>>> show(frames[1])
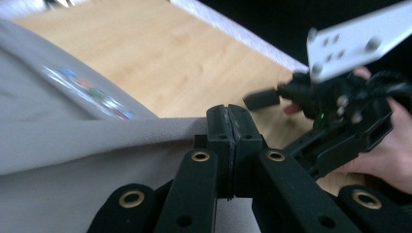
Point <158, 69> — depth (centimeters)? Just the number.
28.9
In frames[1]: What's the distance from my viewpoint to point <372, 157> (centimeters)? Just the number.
19.7
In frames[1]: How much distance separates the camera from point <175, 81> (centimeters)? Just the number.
28.1
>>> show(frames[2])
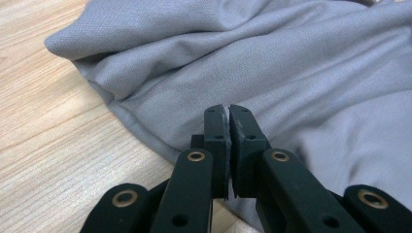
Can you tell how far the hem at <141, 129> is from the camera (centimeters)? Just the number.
11.8
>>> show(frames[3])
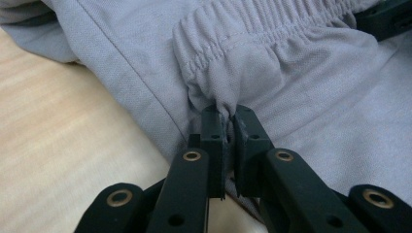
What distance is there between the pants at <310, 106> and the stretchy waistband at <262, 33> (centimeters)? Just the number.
4.5
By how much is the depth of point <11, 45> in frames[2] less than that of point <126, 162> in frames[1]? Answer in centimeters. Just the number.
6.4
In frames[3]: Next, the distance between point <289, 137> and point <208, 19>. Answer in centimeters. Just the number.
6.9
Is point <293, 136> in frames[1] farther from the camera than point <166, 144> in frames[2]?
Yes
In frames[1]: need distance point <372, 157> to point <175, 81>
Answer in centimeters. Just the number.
23.1
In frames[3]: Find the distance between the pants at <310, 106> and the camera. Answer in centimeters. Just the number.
10.2
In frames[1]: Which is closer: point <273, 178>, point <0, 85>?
point <273, 178>
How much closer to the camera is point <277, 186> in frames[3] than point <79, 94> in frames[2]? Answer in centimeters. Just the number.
6.7
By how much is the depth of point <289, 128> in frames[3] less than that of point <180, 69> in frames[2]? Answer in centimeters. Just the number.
2.2
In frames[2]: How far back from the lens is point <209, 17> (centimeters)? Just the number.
11.0
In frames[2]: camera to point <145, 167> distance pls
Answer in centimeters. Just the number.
11.2
